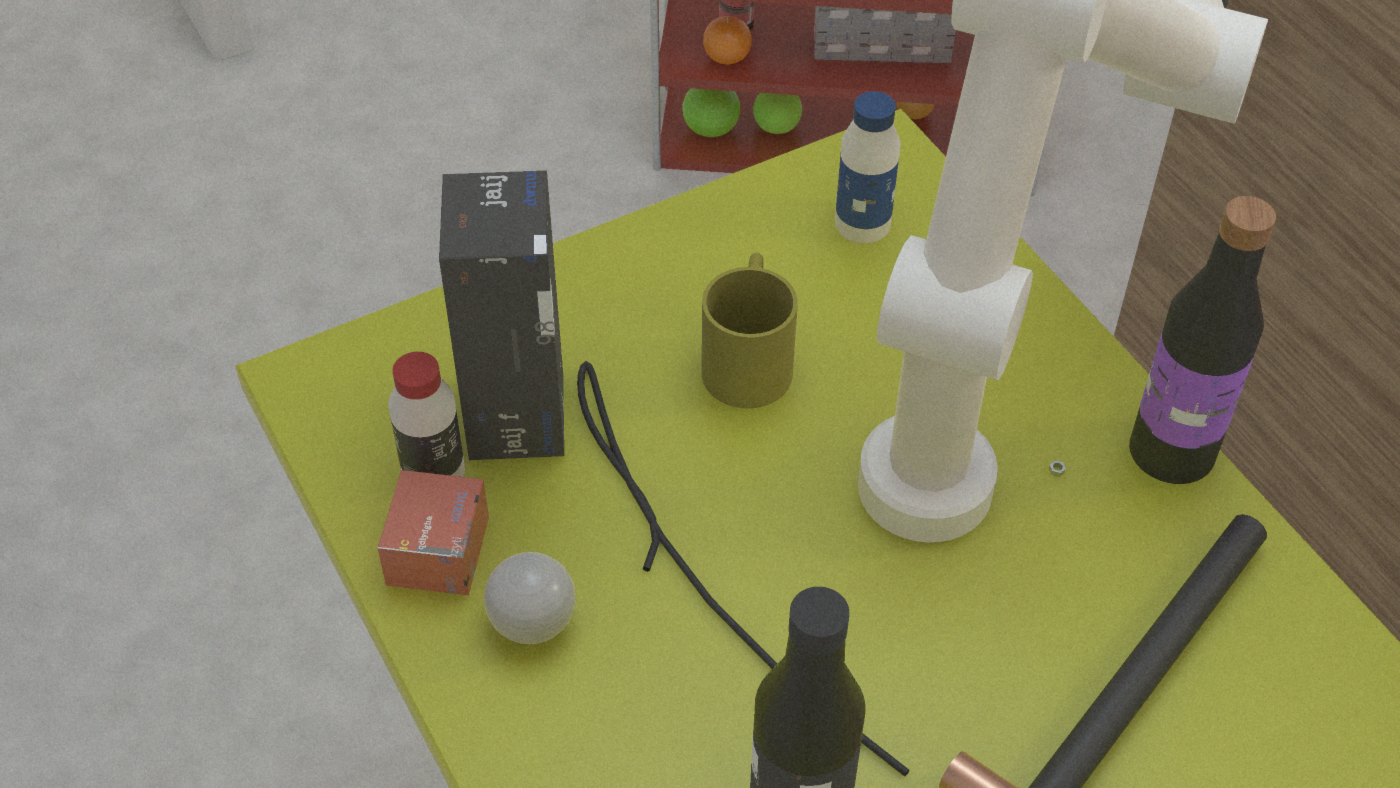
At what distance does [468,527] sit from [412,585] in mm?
58

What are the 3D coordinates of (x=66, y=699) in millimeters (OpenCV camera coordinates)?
(-716, 345, 2072)

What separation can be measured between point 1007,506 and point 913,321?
0.216m

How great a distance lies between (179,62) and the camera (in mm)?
2775

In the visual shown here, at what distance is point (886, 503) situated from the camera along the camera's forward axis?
1.212 meters

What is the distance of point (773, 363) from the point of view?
4.174 feet

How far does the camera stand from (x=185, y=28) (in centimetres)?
282.7

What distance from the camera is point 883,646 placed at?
117.7 centimetres

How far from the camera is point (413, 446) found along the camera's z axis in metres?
1.212

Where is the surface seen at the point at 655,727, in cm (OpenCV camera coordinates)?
(-2.8, 20.7, 113.9)

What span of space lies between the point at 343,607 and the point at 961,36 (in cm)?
115.8

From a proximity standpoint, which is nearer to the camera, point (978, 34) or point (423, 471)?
point (978, 34)

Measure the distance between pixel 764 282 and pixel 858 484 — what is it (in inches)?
6.25

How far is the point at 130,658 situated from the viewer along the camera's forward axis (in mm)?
2107

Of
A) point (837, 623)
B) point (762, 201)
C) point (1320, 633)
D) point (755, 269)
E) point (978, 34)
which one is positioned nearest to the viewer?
point (837, 623)

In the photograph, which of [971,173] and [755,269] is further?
[755,269]

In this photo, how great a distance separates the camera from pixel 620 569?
1214 millimetres
